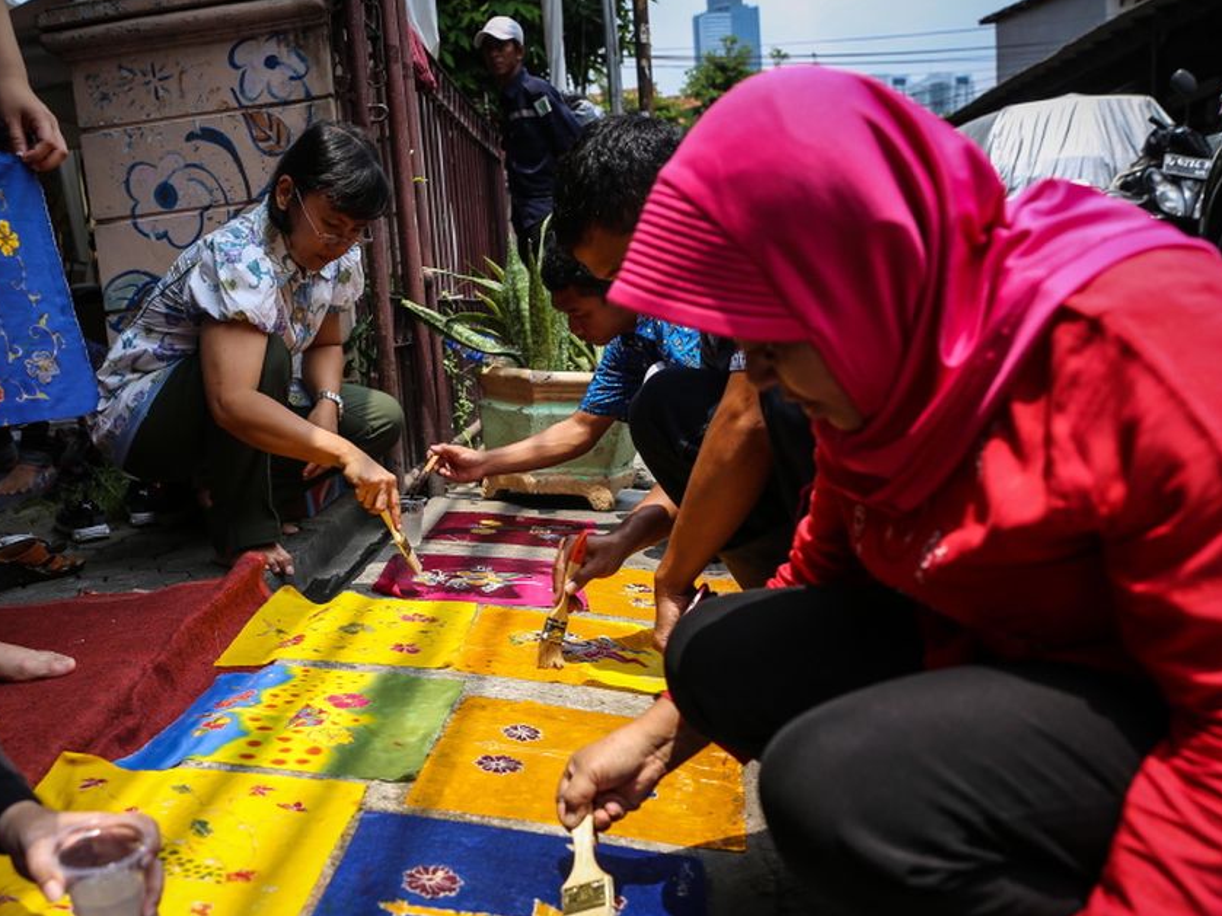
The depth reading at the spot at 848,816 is 5 feet.
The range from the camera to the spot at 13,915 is 6 feet.
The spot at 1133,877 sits 5 feet from the camera.
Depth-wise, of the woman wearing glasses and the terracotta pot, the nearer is the woman wearing glasses.
